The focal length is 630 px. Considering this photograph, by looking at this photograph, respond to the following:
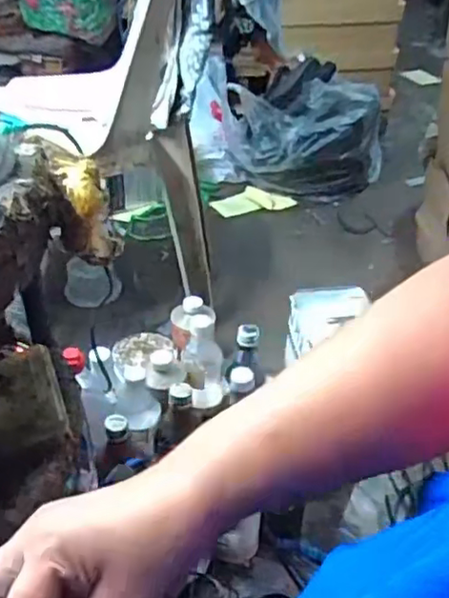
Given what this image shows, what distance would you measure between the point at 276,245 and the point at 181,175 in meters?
0.460

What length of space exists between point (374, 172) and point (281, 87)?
13.00 inches

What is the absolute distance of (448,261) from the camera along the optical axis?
0.353 metres

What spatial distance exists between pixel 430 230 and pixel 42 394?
0.954 metres

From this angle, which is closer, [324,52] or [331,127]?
[331,127]

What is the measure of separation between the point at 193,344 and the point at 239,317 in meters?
0.434

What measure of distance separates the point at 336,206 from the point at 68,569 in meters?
1.469

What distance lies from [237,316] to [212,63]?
0.750 metres

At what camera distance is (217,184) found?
1.675 metres

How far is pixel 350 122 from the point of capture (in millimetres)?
1630

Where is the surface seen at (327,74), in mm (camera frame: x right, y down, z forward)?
(256, -564, 1668)

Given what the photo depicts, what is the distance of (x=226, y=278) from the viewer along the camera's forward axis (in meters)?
1.372

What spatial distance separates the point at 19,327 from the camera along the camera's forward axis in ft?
2.454

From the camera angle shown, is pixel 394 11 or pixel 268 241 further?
pixel 394 11

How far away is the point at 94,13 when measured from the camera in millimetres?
1664

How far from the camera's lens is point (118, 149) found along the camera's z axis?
96.0 centimetres

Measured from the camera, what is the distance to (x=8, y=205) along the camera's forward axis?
451 millimetres

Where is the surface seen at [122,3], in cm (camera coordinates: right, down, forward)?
(-26.9, -77.1, 169.1)

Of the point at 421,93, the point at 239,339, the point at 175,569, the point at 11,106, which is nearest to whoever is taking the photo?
the point at 175,569

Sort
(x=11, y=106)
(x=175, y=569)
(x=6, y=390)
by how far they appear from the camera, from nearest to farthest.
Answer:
1. (x=175, y=569)
2. (x=6, y=390)
3. (x=11, y=106)

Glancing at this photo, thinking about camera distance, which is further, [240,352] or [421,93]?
[421,93]

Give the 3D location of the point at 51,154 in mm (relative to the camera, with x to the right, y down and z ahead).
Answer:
(-145, -120, 526)

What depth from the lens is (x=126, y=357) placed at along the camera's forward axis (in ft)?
3.338
